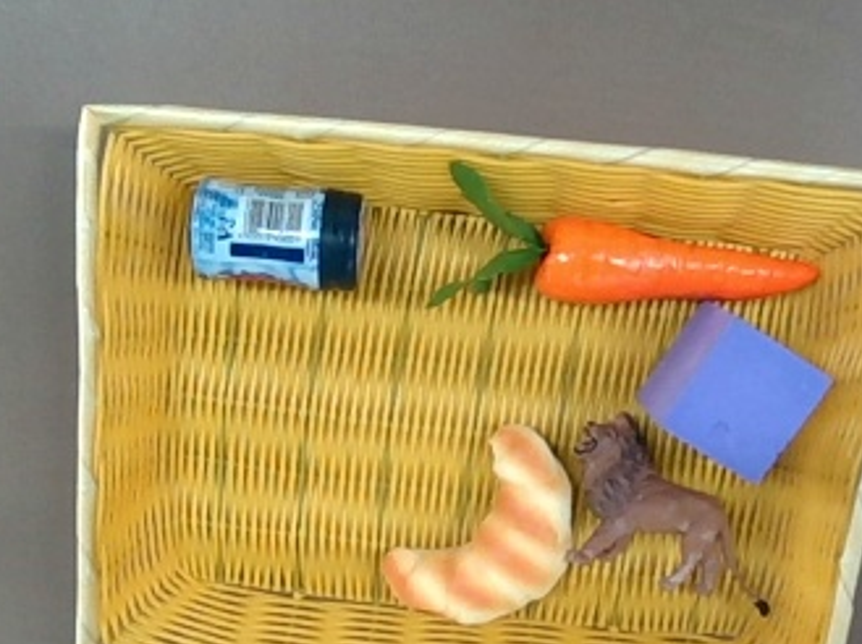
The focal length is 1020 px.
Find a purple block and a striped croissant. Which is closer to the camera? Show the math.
Purple block: at (732, 391), depth ≈ 47.1 cm
Striped croissant: at (475, 582), depth ≈ 52.6 cm
Depths: 47.1 < 52.6
Answer: purple block
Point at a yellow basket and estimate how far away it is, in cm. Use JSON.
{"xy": [276, 433], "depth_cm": 54.3}
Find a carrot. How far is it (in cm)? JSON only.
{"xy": [585, 260], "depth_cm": 48.2}
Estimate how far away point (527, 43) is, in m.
0.491
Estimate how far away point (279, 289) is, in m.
0.523
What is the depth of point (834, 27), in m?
0.487
